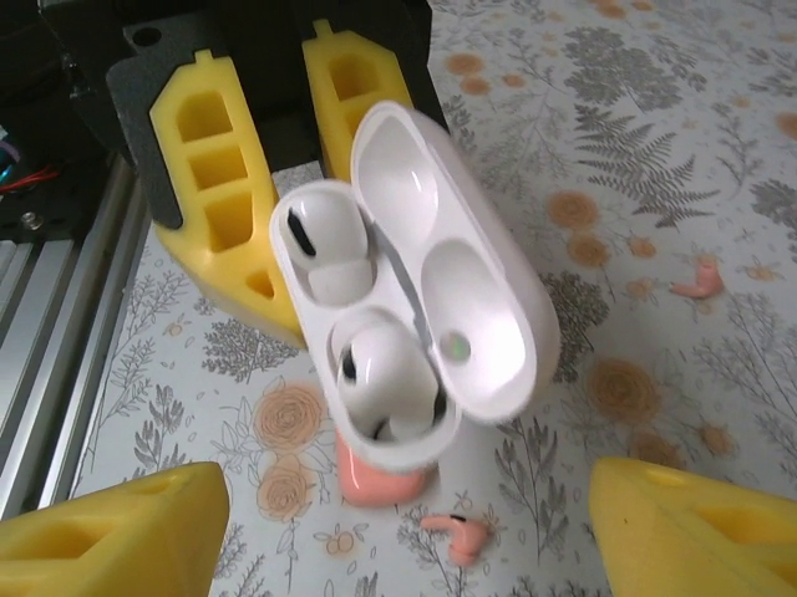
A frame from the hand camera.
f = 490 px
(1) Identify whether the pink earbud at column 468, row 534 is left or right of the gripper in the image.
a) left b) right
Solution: b
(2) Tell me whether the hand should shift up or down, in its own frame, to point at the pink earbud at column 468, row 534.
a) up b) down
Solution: b
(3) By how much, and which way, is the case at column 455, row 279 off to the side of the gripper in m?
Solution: Right by 0.007 metres.
